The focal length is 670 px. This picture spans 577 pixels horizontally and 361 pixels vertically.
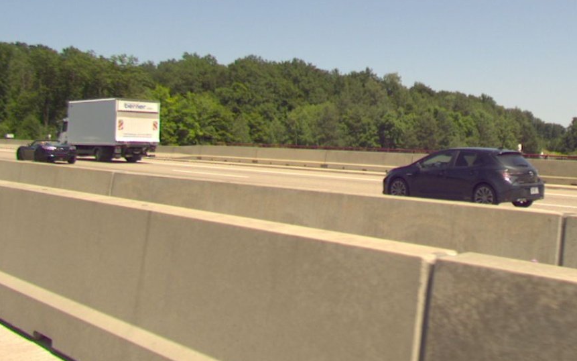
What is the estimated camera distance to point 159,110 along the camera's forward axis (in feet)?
123

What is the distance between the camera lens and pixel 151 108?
3730 cm

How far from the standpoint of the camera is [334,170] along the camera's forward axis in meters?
34.2

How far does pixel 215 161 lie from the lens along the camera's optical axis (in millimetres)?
42235

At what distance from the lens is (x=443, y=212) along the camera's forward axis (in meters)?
15.1

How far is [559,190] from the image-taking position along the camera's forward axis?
43.4 ft

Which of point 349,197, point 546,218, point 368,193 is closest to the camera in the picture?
point 546,218

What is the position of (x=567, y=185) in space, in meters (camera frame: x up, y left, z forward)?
(-0.14, -5.73, 13.11)

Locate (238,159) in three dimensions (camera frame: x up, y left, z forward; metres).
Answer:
(1.26, 2.82, 40.96)

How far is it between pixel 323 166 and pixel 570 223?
22387mm

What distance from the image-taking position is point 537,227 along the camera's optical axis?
12.4 meters

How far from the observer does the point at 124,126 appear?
37445 mm

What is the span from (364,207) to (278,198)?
9.44 feet

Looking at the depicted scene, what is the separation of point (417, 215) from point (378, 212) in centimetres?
90

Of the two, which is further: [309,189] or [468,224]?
[309,189]

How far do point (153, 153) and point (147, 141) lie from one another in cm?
218

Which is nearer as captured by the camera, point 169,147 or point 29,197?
point 29,197

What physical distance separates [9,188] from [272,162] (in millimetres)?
27461

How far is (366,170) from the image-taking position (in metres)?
32.5

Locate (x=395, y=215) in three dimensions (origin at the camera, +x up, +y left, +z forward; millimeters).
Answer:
(-743, -2291, 14197)

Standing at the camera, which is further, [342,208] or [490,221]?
[342,208]

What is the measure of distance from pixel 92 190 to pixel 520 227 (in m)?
7.74

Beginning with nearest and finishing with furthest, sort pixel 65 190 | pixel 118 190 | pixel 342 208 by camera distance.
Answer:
pixel 118 190
pixel 65 190
pixel 342 208
